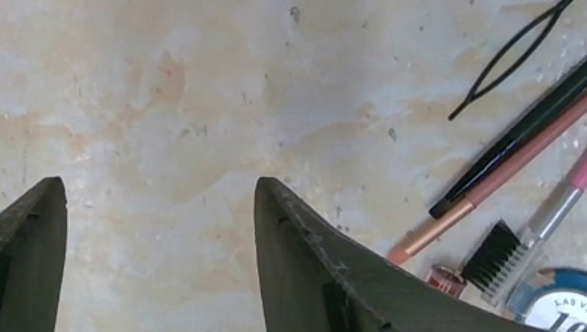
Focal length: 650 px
The estimated depth of the point at (143, 54) from the camera is 25.6 cm.
Judging by eye, the point at (546, 259) is 24.2 cm from the camera.
The camera sees the point at (191, 33) at a depth of 25.1 cm.
The distance of the point at (368, 18) from the point at (525, 21) is about 5.1 cm.
The scene depth at the point at (173, 17) is 25.0 cm.
The point at (173, 17) lies at a distance from the point at (143, 54) of about 2.0 cm.
Along the camera's viewing axis, the point at (525, 21) is 22.7 cm out.
